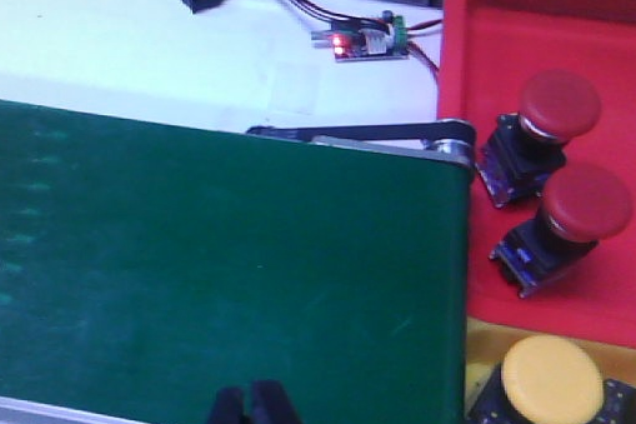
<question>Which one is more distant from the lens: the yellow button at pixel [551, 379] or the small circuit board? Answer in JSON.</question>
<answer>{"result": "small circuit board"}</answer>
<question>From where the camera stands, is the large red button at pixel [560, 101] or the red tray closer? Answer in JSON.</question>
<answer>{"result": "large red button"}</answer>
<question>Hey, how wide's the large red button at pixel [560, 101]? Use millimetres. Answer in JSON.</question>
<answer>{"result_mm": 37}</answer>
